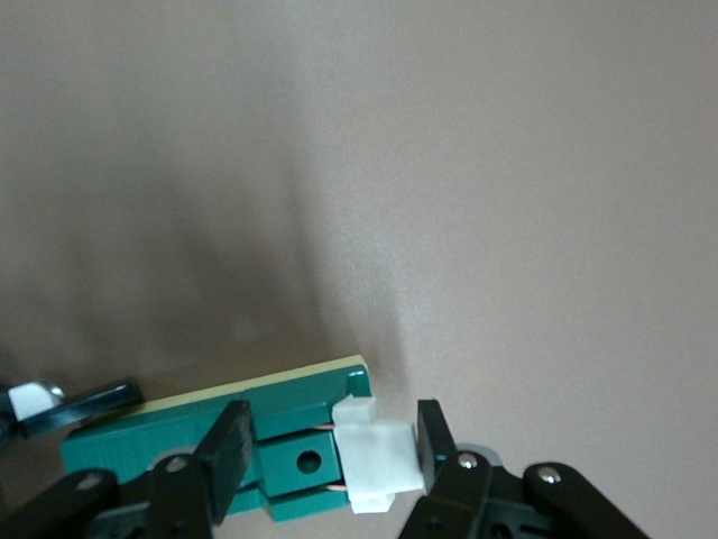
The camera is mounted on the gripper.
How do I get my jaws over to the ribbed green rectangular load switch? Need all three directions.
left 0.5 in; down 0.3 in; back 0.3 in
